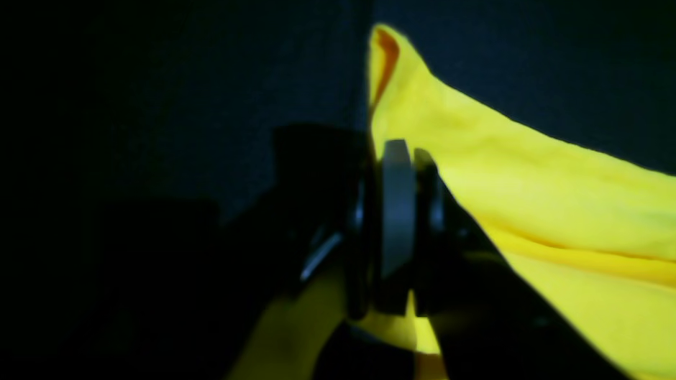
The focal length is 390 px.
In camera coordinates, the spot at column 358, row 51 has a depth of 23.6 cm.
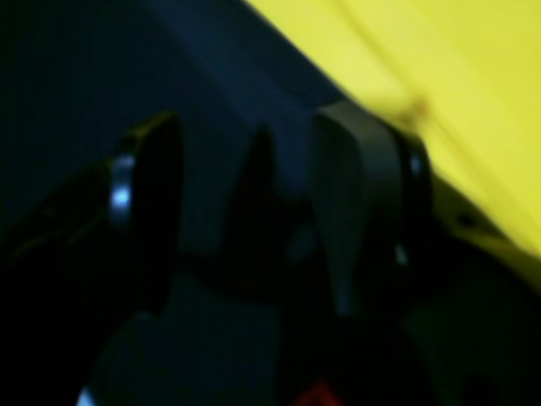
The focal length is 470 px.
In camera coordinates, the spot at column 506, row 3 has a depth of 16.0 cm.
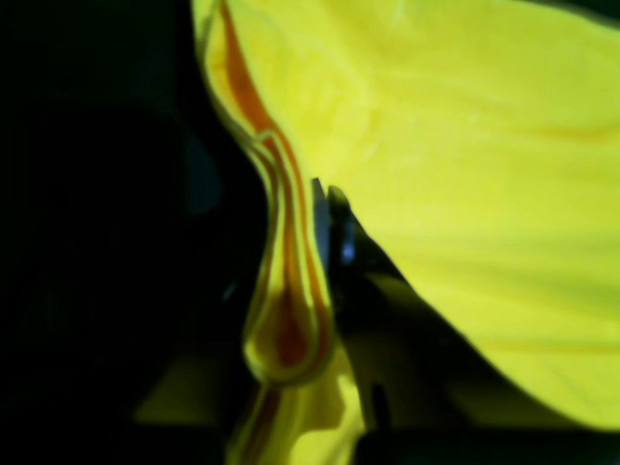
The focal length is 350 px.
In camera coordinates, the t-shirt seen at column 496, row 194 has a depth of 13.5 cm.
